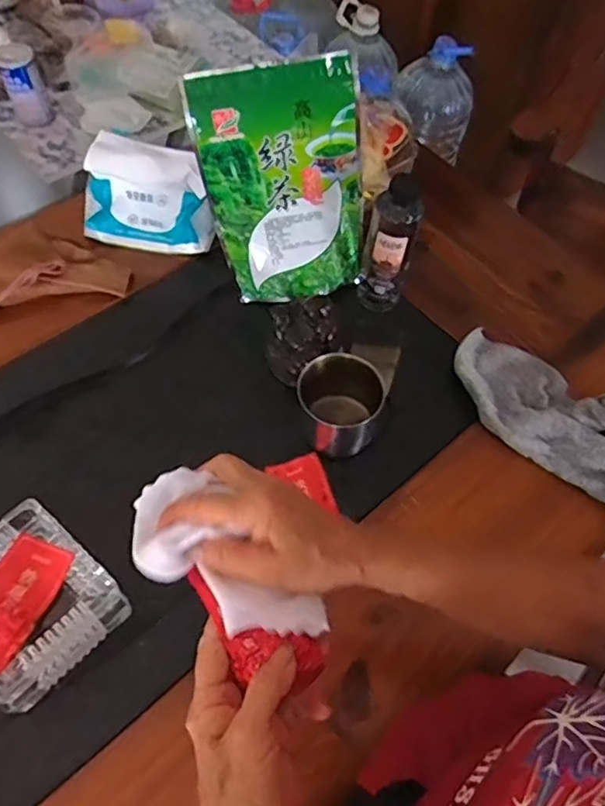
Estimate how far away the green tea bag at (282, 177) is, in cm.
66.2
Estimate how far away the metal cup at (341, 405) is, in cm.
63.7
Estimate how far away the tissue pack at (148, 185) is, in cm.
74.6
